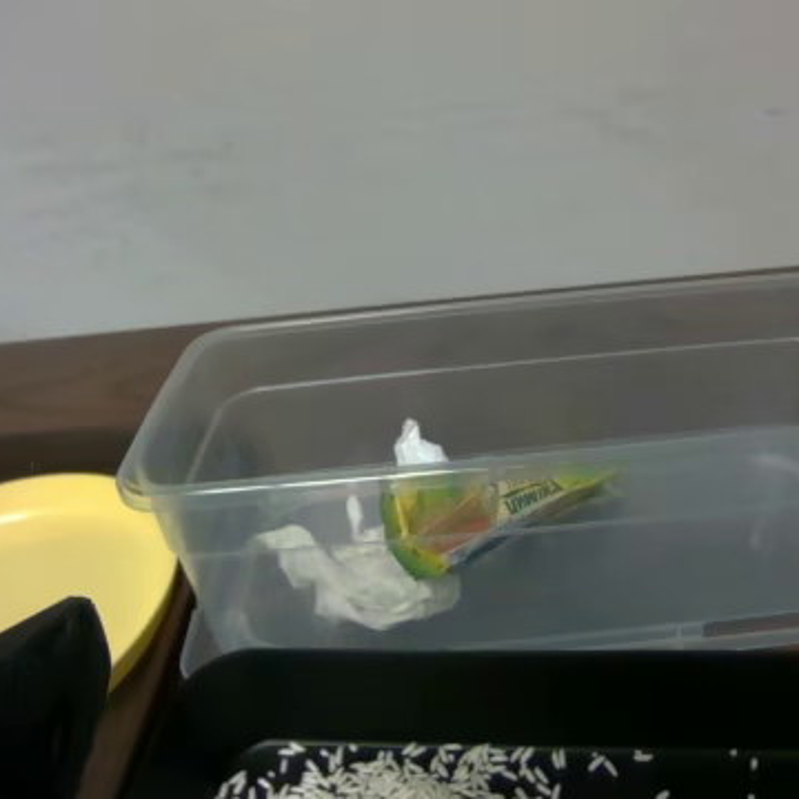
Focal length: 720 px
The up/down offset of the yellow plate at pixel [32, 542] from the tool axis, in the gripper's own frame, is 15.8 cm down.
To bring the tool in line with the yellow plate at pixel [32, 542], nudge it left.
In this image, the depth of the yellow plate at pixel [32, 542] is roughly 38.2 cm.
